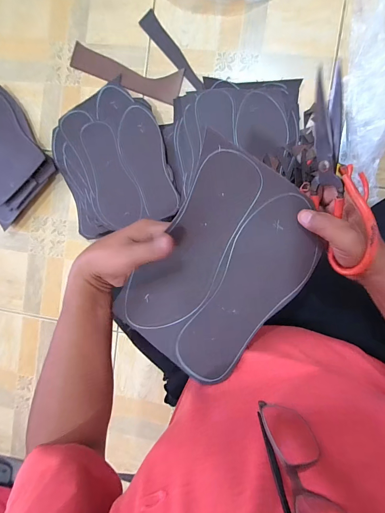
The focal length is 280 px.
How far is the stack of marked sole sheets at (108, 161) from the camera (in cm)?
62.9
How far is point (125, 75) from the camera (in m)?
0.632
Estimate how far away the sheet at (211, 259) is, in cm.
33.5
